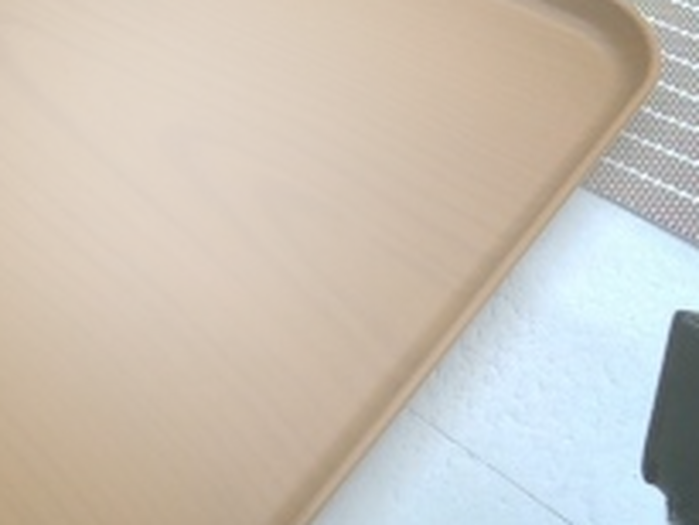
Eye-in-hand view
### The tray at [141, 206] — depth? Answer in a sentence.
The depth is 22.1 centimeters.

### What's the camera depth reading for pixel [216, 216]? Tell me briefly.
About 22.0 centimeters.

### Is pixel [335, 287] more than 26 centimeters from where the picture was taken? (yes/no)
no

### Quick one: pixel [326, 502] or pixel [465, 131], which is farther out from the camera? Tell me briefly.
Farther: pixel [465, 131]

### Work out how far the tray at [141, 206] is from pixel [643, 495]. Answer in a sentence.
I'd say 15.4 centimeters.

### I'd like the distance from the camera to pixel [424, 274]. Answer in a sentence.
The depth is 21.2 centimeters.

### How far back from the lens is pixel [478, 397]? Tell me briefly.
About 19.8 centimeters from the camera.

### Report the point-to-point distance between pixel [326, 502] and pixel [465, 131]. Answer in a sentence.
The distance is about 12.5 centimeters.

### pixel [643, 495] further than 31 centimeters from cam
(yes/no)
no

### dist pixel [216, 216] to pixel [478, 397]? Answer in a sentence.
It comes to 9.0 centimeters.

